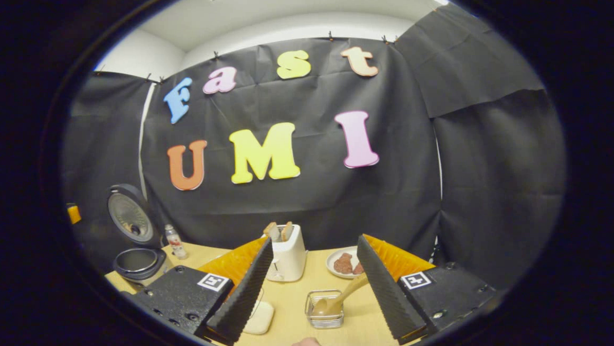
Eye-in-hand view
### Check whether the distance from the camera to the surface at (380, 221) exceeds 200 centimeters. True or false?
false

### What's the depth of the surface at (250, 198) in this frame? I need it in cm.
81.7 centimeters

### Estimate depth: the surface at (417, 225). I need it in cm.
74.1 centimeters

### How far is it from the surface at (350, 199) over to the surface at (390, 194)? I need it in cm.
20.3 centimeters

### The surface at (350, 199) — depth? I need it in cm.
77.3 centimeters

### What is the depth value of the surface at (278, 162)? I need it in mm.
818 millimeters

